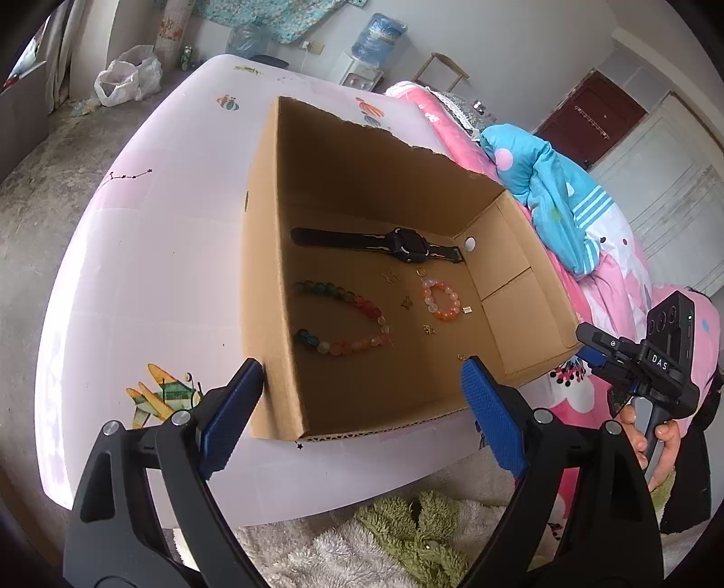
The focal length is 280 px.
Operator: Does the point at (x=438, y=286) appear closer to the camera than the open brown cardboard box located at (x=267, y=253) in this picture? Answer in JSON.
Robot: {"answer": false}
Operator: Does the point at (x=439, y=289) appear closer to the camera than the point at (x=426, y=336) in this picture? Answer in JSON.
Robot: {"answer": false}
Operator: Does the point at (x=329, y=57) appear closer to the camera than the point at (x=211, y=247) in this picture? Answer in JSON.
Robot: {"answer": false}
